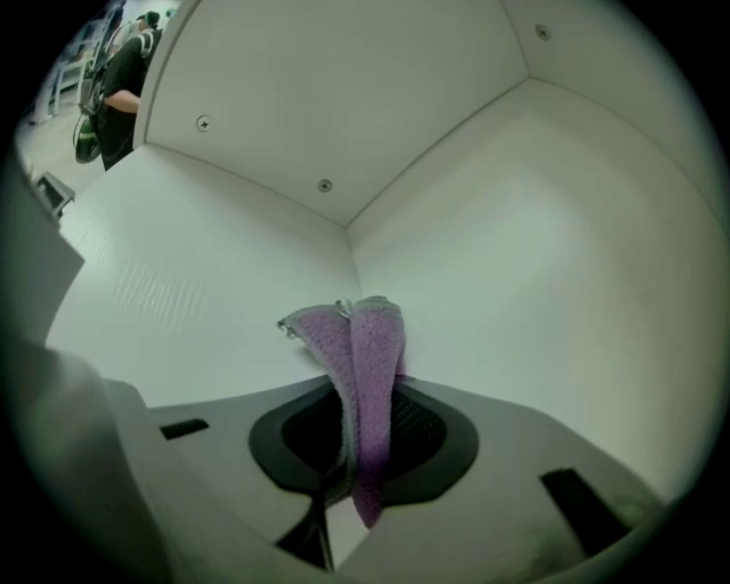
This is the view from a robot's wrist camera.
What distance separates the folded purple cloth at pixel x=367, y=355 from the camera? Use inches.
About 3.3 in from the camera.
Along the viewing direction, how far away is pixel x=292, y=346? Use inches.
Around 4.2 in.
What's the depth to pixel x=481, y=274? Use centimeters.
10.4 cm or so.
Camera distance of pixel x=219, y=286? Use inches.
I'd estimate 3.5 in.
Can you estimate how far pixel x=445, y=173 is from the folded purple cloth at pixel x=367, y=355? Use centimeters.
16.7 cm
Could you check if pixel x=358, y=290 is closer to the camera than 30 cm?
Yes
